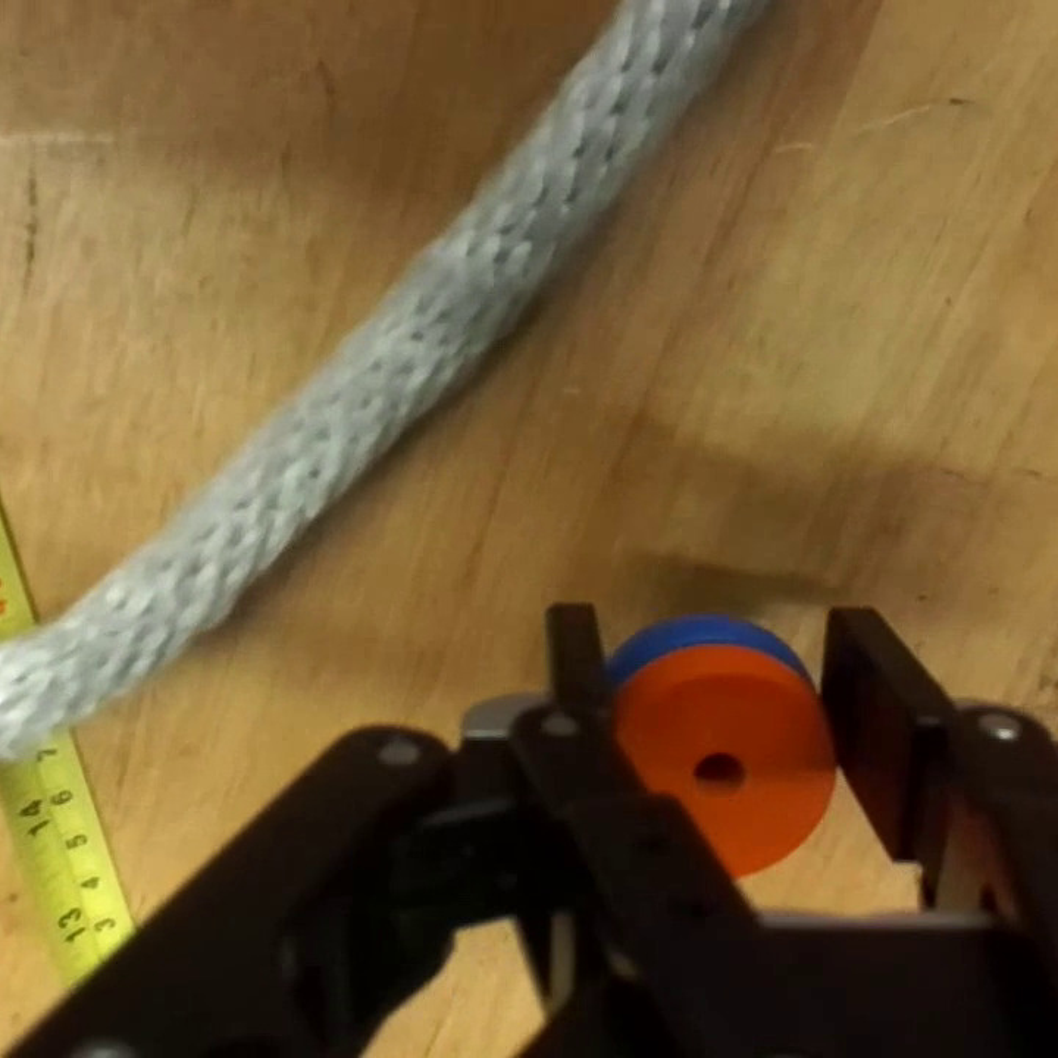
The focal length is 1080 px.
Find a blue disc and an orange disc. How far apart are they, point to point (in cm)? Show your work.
Blue disc: pixel (710, 629), depth ≈ 17.0 cm
Orange disc: pixel (723, 732), depth ≈ 16.1 cm
Gap across the image ≈ 1.5 cm
Depth gap = 17.0 − 16.1 = 0.9 cm
Straight-line distance = √(gap across the image² + depth gap²) = √(1.5² + 0.9²) = 1.7 cm
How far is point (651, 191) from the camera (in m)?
0.18
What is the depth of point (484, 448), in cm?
19.4
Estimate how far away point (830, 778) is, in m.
0.16
